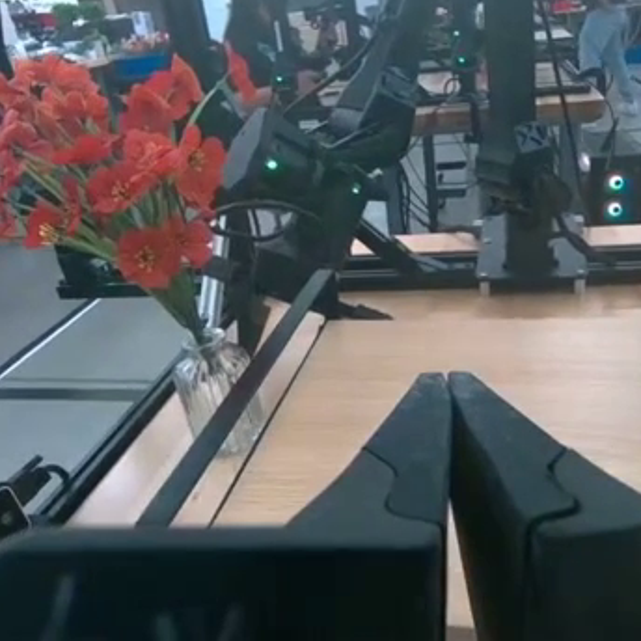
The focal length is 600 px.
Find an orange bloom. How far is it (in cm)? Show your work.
Position in the image: (148, 252)
Opposite edges: (118, 258), (179, 258)
Span in pixels = 179 - 118 = 61 px
Actual span: about 3.3 cm
Distance = focal length * actual span / span in pixels = 600 * 3.3 / 61 = 32.5 cm
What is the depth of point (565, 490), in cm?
6.4
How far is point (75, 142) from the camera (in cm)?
34.3
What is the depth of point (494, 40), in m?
0.594
